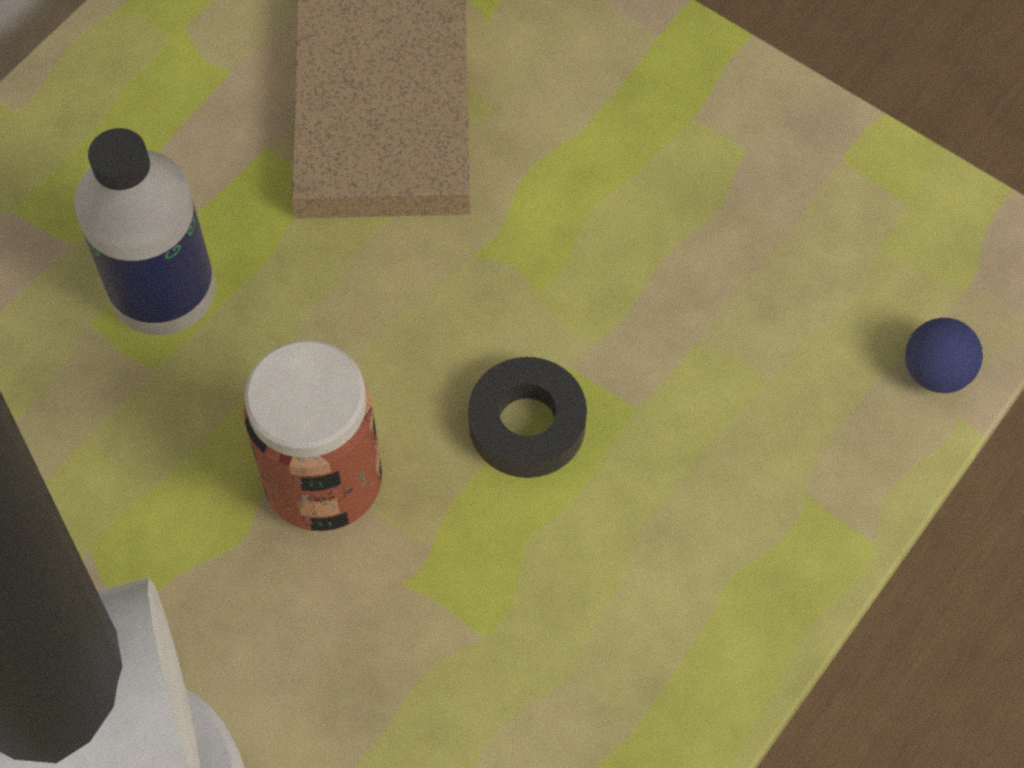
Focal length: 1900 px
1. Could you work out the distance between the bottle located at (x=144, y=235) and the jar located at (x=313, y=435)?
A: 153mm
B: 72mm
A: 153mm
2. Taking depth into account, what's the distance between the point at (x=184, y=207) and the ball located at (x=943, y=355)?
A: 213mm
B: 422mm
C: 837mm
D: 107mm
B: 422mm
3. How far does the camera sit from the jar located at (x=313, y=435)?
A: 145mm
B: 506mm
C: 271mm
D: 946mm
D: 946mm
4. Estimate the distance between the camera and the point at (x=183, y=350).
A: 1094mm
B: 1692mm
A: 1094mm
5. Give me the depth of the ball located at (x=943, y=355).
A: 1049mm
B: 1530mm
A: 1049mm
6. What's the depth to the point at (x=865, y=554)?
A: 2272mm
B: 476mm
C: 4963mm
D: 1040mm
D: 1040mm
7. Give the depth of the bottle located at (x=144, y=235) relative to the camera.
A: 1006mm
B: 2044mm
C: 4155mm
A: 1006mm
